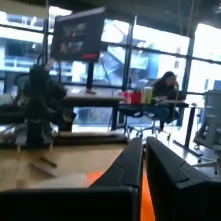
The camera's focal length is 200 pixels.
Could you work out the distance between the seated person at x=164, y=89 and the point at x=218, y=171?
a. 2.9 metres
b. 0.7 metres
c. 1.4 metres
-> c
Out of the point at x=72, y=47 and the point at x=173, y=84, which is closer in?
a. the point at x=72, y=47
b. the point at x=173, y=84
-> a
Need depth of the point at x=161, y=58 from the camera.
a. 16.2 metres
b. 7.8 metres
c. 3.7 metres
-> c
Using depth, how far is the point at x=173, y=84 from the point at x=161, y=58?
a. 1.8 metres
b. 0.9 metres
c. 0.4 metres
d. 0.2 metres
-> b
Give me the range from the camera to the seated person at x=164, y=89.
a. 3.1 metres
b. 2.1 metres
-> a
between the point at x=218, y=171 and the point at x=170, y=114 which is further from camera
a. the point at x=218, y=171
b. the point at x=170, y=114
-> b
